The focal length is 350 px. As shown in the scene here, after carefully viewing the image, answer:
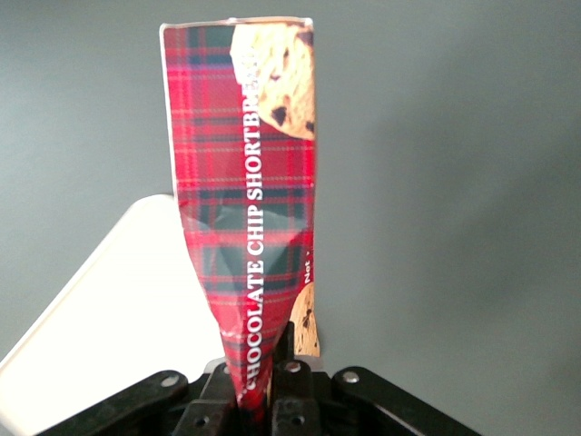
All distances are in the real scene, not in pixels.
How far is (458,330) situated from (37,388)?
496 mm

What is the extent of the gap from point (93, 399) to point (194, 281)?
0.203 meters

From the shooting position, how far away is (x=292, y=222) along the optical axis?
0.091 meters

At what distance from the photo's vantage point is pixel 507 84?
12.74 inches

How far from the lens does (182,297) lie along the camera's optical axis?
1.264 feet

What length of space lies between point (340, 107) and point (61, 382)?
453mm

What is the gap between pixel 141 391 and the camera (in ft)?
0.338

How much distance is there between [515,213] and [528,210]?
0.041 feet

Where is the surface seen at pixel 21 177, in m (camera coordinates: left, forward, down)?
(0.300, 0.387, -0.050)

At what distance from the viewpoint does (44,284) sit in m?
0.407

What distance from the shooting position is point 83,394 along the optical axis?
420 millimetres

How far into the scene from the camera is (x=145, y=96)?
1.173 feet

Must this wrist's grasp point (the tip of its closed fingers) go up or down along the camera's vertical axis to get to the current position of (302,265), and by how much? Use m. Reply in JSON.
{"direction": "up", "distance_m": 0.041}

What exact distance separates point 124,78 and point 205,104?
1.084 feet

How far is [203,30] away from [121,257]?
0.353 meters

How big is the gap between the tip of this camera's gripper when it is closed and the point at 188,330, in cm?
25.7

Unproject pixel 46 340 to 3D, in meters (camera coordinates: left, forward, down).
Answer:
(0.294, 0.418, 0.140)

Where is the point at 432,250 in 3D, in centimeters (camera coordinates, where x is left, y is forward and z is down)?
(-14.0, 35.2, 2.8)

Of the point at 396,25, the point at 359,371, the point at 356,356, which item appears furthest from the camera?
the point at 356,356

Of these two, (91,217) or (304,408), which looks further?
(91,217)

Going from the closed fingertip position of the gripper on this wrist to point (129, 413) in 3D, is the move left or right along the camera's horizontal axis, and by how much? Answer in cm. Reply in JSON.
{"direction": "left", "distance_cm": 3.2}

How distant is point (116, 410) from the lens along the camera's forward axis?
9.5 cm

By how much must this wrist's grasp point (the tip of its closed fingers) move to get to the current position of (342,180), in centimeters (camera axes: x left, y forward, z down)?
(-6.2, 18.7, -9.5)

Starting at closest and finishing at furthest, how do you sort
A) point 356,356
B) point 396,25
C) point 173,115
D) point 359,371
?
1. point 173,115
2. point 359,371
3. point 396,25
4. point 356,356

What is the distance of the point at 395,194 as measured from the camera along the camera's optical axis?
13.72 inches

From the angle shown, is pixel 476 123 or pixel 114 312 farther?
pixel 114 312
